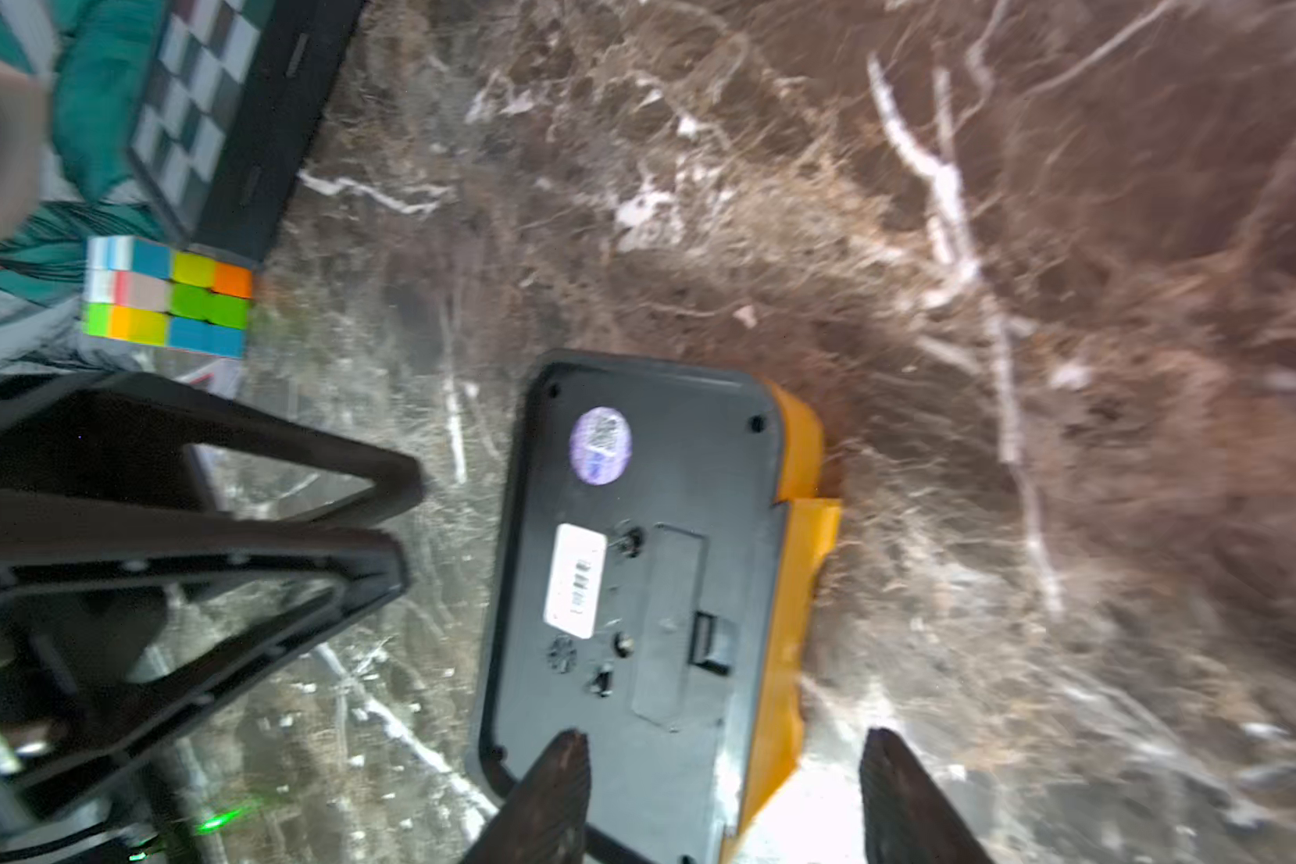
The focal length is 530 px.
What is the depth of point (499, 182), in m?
0.246
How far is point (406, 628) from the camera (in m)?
0.264
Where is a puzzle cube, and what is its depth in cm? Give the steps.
Location: (172, 298)
Opposite edges: (158, 345), (173, 249)
Size in the image = √((173 - 158)² + (345 - 249)²) = 97 px
Actual size ≈ 5.4 cm
Distance from the camera = focal length × actual size / size in the image = 530 × 5.4 / 97 = 29.5 cm
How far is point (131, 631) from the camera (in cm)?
14.4
